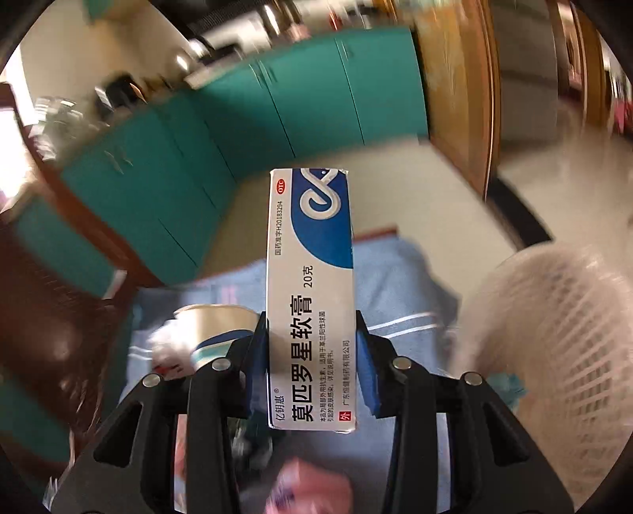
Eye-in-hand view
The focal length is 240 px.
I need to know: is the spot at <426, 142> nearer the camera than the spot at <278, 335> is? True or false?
False
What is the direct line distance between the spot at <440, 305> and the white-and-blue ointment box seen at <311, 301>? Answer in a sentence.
The spot at <440, 305> and the white-and-blue ointment box seen at <311, 301> sit about 18.7 cm from each other.
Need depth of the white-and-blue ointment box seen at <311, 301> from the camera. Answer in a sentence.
Looking through the camera, the white-and-blue ointment box seen at <311, 301> is about 10.8 cm away.
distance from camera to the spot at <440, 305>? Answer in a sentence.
The picture puts the spot at <440, 305> at a depth of 23.2 cm.
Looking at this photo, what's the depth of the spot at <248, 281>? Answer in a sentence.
The spot at <248, 281> lies at roughly 32.4 cm from the camera.
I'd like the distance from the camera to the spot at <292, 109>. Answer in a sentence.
From the lens, the spot at <292, 109> is about 116.7 cm away.
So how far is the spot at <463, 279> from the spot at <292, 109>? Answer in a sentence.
The 3D distance between the spot at <463, 279> and the spot at <292, 109> comes to 117.6 cm.
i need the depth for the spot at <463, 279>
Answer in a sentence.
The camera sees the spot at <463, 279> at a depth of 69.0 cm.
